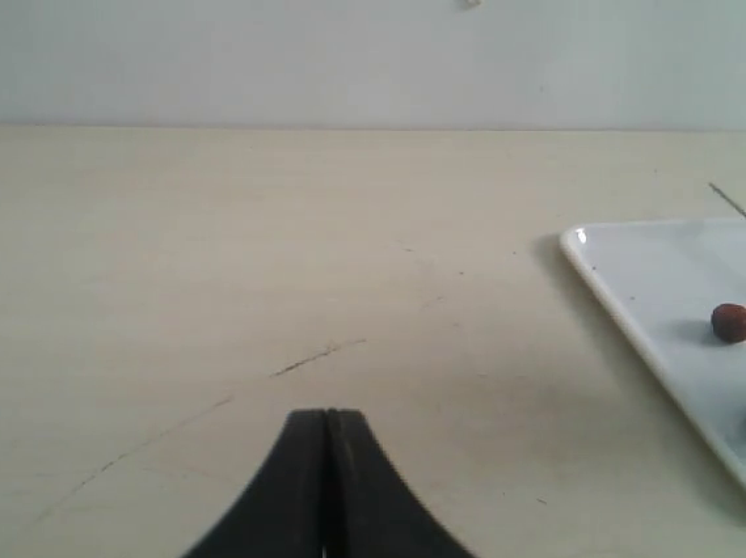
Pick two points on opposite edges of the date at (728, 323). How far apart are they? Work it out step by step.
Real size ≈ 2.5 cm
Endpoints: (728, 303), (728, 343)
Apparent size = 343 - 303 = 40 px
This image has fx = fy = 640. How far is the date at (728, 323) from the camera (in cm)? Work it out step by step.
Depth = focal length × real size / apparent size = 640 × 2.5 / 40 = 40.0 cm
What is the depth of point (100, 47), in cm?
61.1
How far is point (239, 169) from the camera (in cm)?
59.2
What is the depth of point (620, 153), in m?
0.634
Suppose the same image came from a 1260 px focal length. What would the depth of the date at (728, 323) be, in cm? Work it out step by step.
Depth = focal length × real size / apparent size = 1260 × 2.5 / 40 = 78.8 cm
